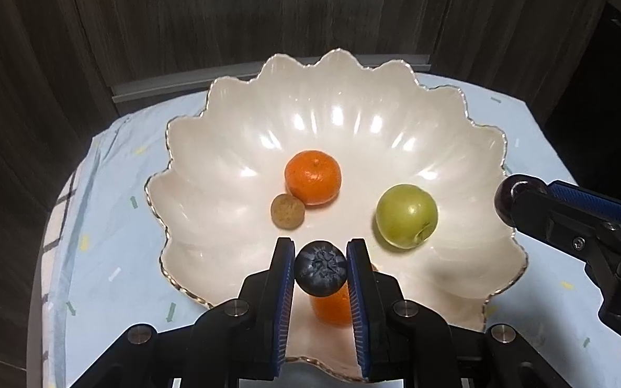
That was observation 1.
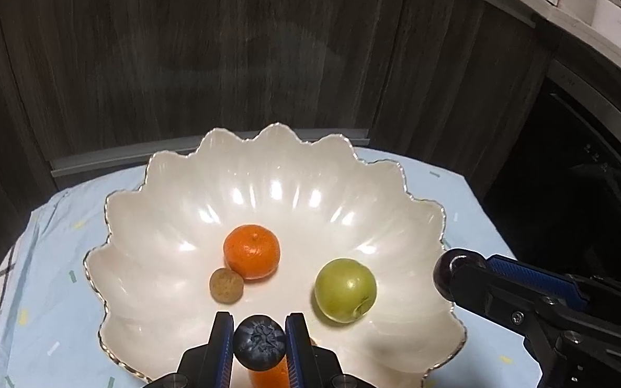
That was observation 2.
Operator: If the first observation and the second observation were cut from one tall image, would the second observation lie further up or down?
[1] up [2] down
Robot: 1
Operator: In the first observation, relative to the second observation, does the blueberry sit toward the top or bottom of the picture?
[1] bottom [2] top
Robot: 2
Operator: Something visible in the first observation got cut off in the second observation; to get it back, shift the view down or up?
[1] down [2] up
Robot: 1
